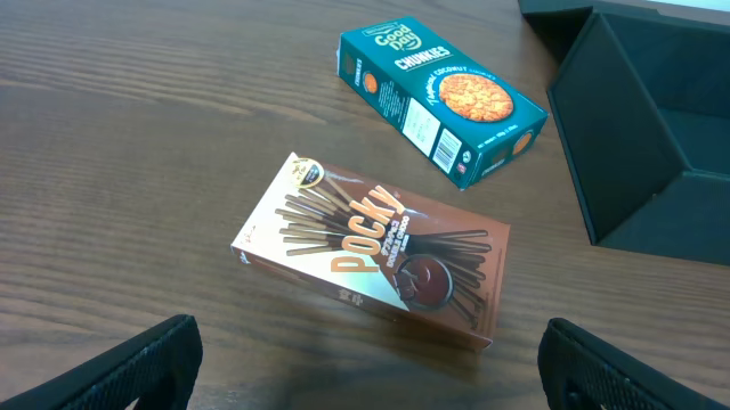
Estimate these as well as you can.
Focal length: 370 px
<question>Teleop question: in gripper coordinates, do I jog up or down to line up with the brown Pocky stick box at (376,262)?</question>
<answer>down</answer>
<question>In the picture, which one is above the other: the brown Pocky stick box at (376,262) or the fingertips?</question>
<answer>the brown Pocky stick box at (376,262)</answer>
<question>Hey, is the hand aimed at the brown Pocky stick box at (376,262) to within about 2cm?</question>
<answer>no</answer>
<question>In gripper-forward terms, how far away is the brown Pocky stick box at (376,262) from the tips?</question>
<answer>97mm</answer>
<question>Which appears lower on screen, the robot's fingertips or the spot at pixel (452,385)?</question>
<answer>the spot at pixel (452,385)</answer>
